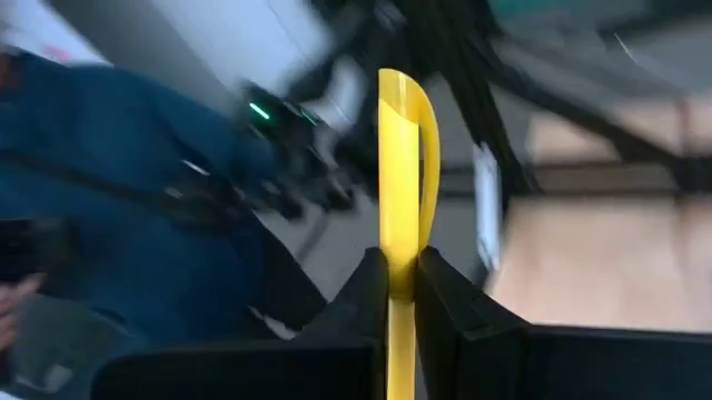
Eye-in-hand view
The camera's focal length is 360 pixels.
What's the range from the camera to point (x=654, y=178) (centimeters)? approx. 42.1 cm
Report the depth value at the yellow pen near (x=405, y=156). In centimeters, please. approx. 9.7 cm
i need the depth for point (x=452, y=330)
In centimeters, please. approx. 6.1 cm
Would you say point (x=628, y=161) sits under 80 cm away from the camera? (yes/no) yes
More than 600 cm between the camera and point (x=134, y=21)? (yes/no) no
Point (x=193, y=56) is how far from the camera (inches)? approx. 117.0 in
